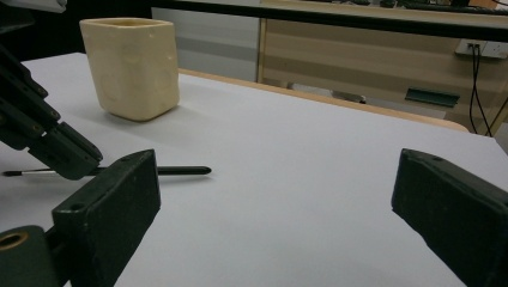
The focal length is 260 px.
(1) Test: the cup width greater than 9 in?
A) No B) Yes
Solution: A)
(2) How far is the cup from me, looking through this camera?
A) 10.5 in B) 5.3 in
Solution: A)
